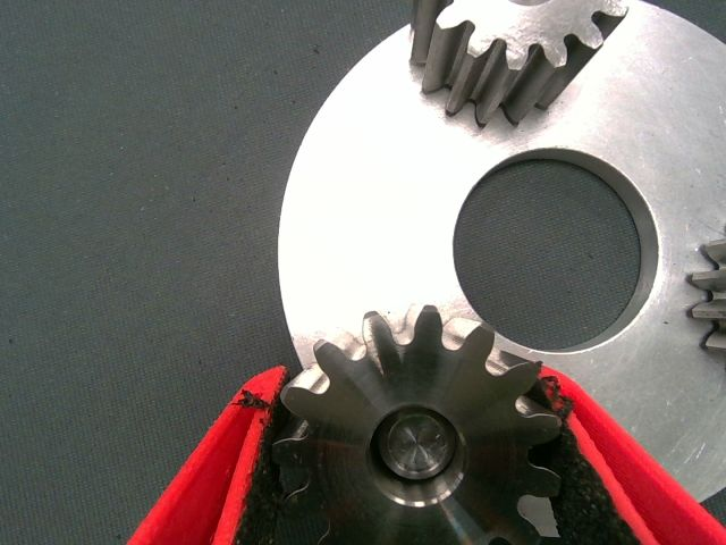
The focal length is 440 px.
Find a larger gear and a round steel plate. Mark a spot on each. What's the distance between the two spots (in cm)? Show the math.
Larger gear: pixel (420, 444), depth: about 7.4 cm
Round steel plate: pixel (374, 239), depth: about 10.9 cm
Gap across the image: about 3.8 cm
Depth gap = 10.9 - 7.4 = 3.5 cm
Distance = sqrt(gap across the image^2 + depth gap^2) = sqrt(3.8^2 + 3.5^2) = 5.2 cm
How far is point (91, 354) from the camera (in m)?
0.108
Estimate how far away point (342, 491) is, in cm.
7.3
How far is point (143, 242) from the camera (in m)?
0.112
